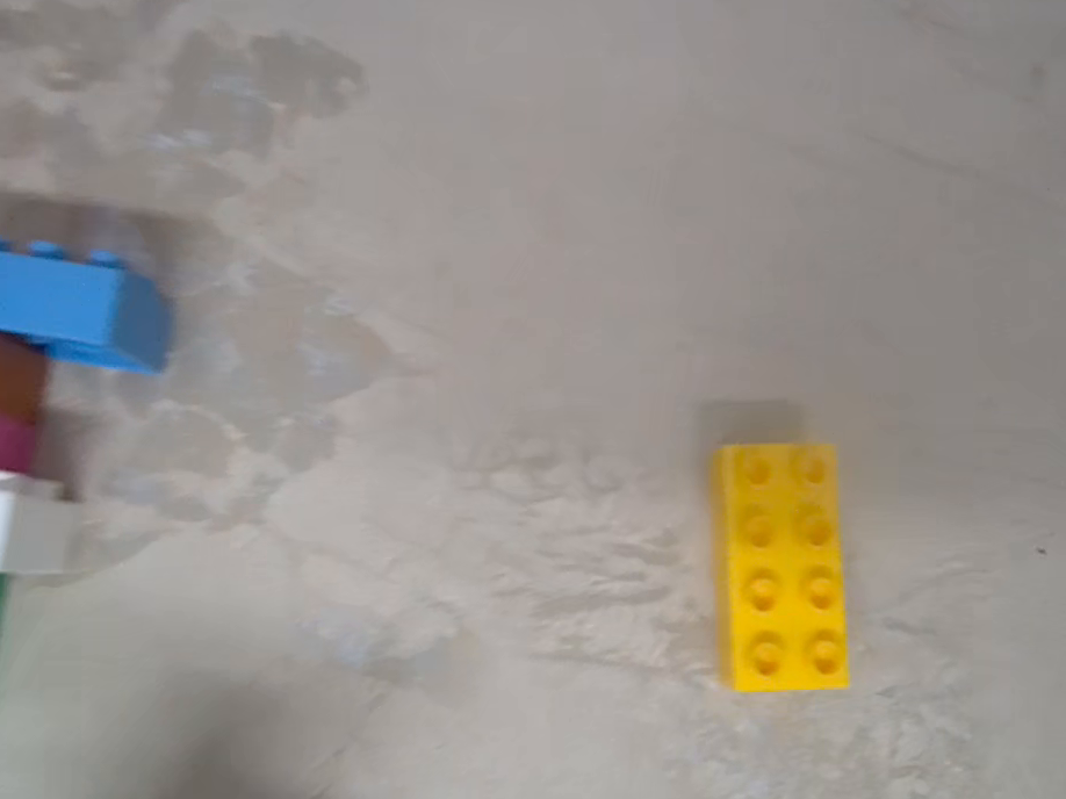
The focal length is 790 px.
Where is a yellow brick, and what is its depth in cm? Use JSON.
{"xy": [777, 560], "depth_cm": 22.2}
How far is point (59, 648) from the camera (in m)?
0.230
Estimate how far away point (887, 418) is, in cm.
24.9
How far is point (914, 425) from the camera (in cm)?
24.9
